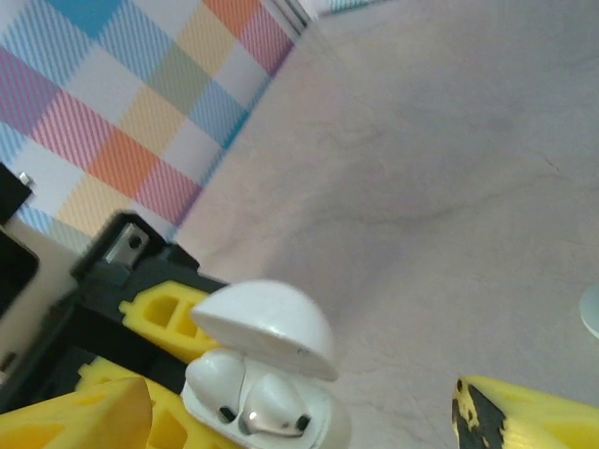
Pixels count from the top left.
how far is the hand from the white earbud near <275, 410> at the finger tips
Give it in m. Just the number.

0.007

